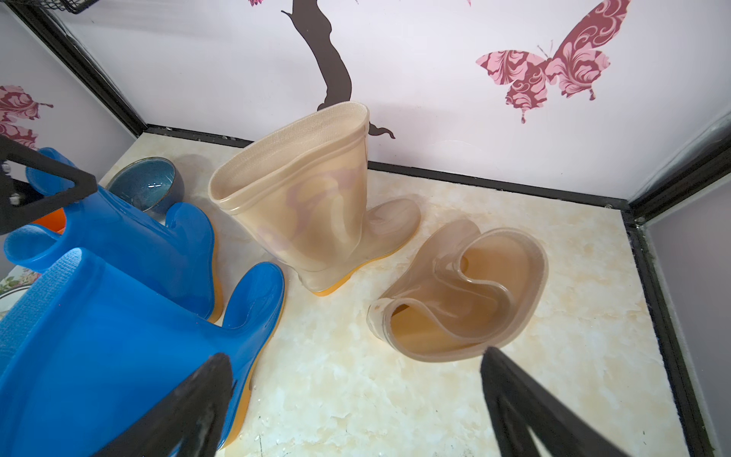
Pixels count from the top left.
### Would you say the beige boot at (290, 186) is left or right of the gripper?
Confirmed: left.

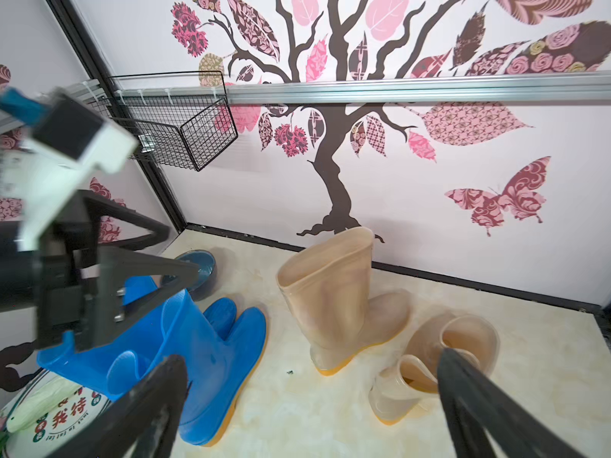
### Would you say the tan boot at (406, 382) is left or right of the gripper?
Confirmed: right.

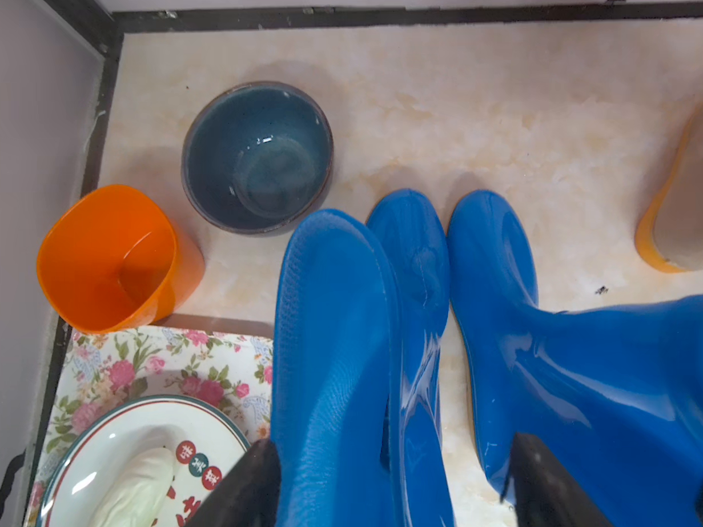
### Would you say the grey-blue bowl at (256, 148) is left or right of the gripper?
Confirmed: left.

